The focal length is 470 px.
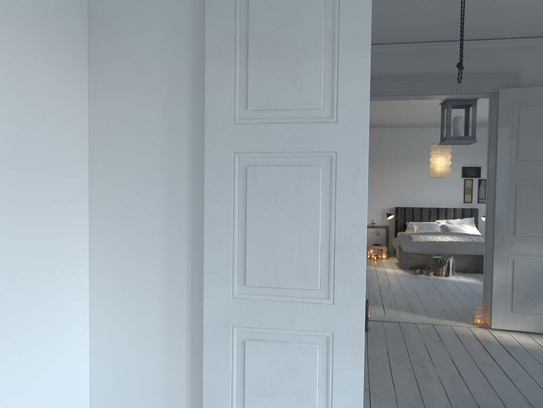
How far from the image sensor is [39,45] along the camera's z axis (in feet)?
5.86

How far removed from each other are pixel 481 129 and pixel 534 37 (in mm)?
5783

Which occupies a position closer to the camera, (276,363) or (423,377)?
(276,363)

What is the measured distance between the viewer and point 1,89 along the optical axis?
5.26ft

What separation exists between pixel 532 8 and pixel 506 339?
9.38ft

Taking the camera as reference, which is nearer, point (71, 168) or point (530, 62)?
point (71, 168)

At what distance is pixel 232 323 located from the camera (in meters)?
1.95

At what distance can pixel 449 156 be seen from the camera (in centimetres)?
727

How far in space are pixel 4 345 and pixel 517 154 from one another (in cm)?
447

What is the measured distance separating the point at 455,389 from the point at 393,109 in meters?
6.04

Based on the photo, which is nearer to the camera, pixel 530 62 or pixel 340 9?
pixel 340 9

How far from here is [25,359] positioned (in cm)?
175

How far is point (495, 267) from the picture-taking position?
4594 millimetres

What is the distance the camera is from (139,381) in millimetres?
2121

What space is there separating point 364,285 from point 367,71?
0.83m

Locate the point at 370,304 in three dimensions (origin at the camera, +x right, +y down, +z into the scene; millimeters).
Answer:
(1192, 1101, 5638)

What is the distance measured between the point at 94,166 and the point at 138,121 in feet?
0.95

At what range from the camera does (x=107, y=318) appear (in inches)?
84.2

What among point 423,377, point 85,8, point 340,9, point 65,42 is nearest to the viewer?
point 340,9

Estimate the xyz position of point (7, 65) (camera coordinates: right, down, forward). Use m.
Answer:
(-0.91, -0.51, 1.63)

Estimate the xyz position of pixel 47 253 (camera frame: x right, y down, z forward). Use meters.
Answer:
(-0.88, 0.16, 1.86)

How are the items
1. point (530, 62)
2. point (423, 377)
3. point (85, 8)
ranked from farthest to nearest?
point (530, 62) > point (423, 377) > point (85, 8)

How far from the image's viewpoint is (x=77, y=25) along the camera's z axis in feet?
6.63
